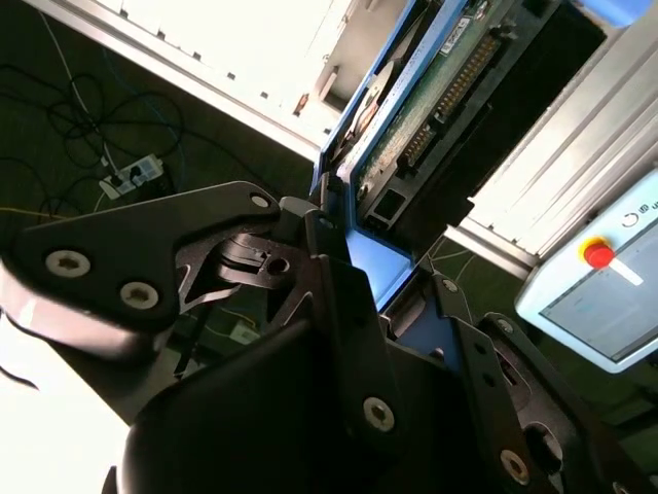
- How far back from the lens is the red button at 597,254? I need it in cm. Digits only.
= 46.3
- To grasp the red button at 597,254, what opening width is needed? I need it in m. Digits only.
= 0.028
